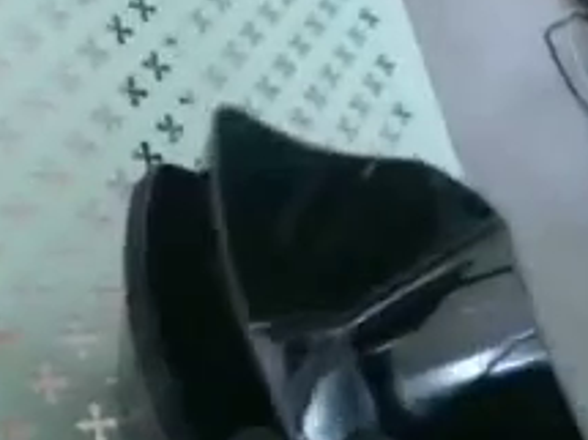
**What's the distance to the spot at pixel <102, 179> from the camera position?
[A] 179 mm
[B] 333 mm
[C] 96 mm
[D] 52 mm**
[A]

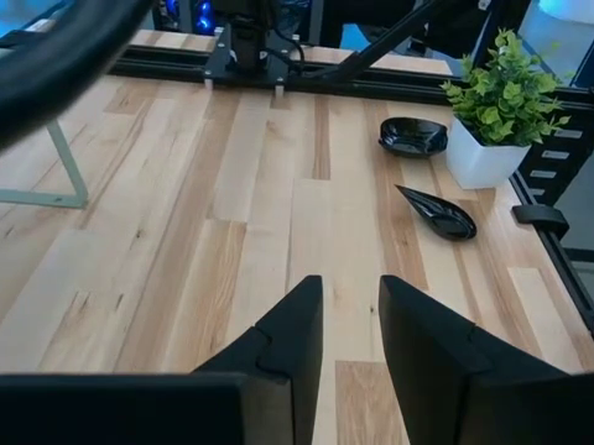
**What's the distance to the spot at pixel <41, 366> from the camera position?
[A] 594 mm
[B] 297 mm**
[B]

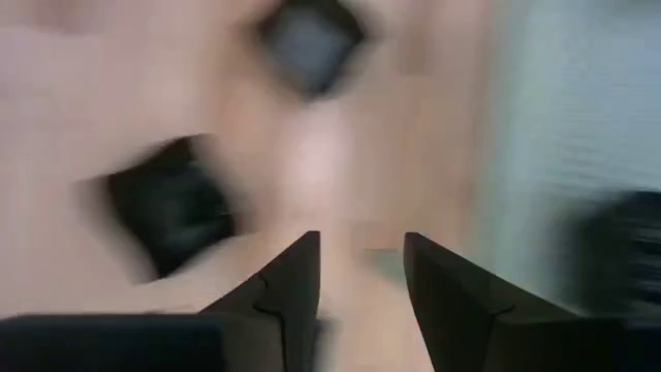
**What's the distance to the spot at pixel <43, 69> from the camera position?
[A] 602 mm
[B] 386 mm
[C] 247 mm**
[C]

